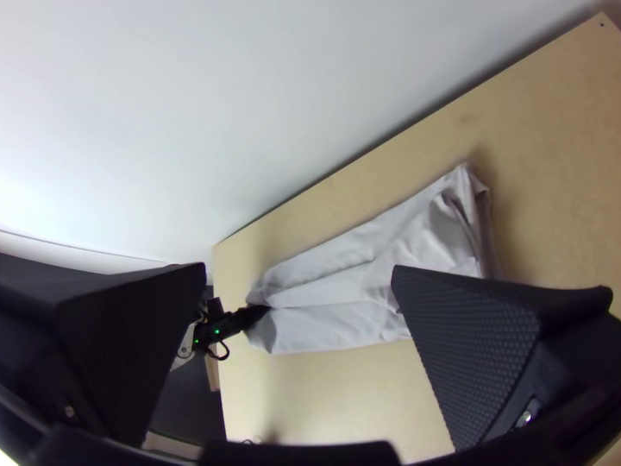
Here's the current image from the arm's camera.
1. Now find how far the spot at pixel (228, 185) is from the spot at pixel (492, 17). [millimetres]
609
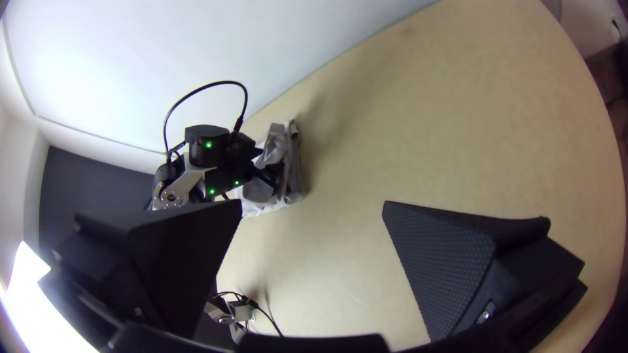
2. Now find how far the spot at pixel (286, 253) is from the spot at pixel (330, 176). [millimetres]
228
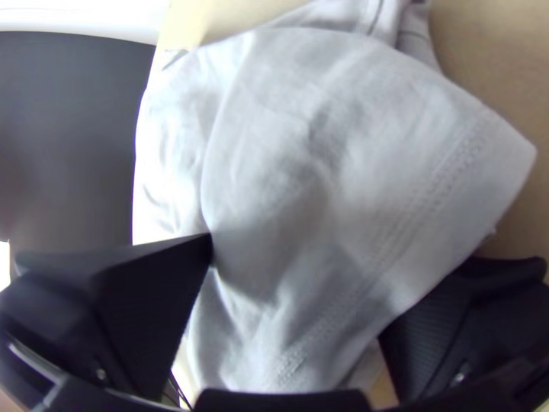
3. Now find how far the spot at pixel (429, 11) is from the spot at pixel (367, 53). [millimetres]
38
